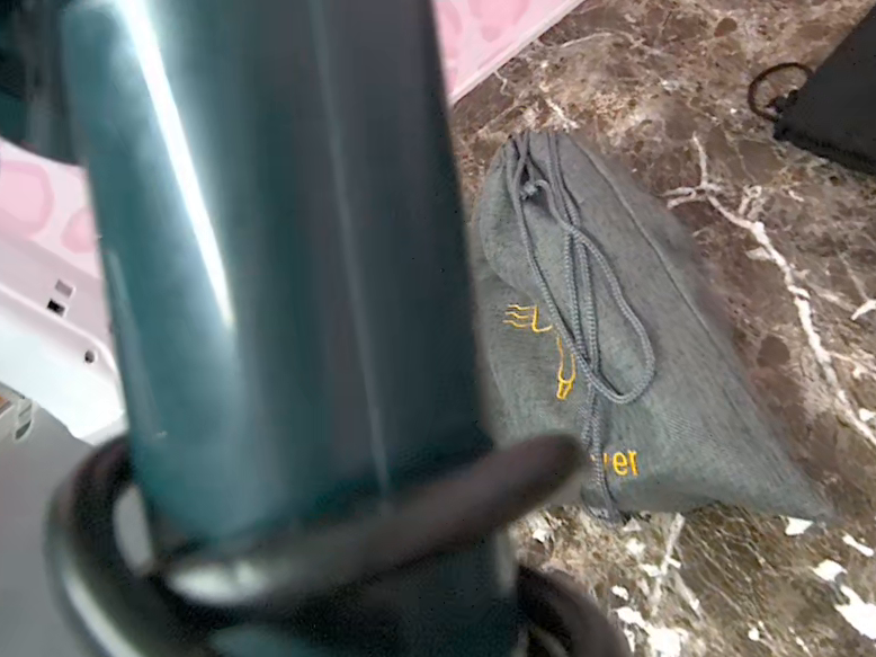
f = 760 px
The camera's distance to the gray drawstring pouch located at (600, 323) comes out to 35.1 cm.
